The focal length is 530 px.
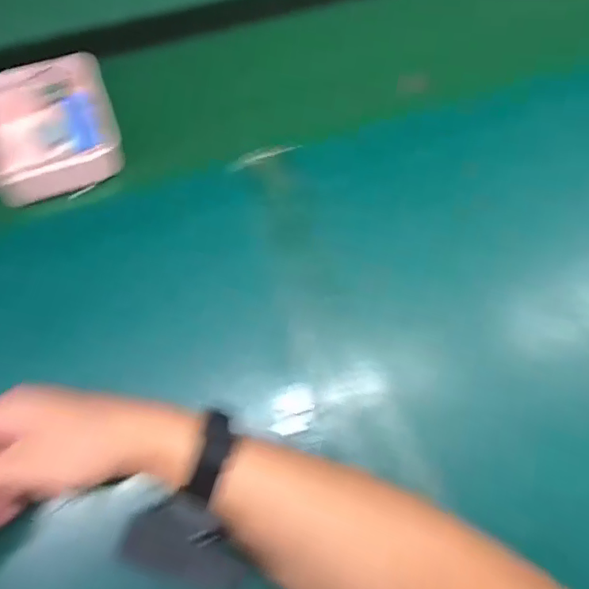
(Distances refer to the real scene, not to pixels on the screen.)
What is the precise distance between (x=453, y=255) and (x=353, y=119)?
19.6cm

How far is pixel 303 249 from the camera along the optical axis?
25.07 inches

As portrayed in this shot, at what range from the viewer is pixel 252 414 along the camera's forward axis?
0.67 m

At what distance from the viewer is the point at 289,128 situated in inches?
23.26

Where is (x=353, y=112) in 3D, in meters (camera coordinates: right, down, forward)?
(0.069, -0.219, 0.613)

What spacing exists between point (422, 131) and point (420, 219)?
0.10m

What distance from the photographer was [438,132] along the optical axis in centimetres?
62.9

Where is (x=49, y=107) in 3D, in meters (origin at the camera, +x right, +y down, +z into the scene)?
(-0.228, -0.175, 0.447)

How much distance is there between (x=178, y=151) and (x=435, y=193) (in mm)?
310

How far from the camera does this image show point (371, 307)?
26.01 inches

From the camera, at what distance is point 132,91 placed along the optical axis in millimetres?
470

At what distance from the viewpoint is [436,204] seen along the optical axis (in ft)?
2.12

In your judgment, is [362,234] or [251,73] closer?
[251,73]

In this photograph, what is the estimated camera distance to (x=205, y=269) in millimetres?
599

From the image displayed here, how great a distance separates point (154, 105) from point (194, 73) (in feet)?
0.19

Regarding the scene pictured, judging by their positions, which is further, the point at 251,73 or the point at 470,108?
the point at 470,108

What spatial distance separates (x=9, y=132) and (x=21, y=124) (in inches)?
0.47

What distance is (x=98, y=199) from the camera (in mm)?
480

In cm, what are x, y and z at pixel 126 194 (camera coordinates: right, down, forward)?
(-16.5, -9.9, 49.3)

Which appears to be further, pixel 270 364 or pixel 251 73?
pixel 270 364

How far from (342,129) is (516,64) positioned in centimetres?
36.6
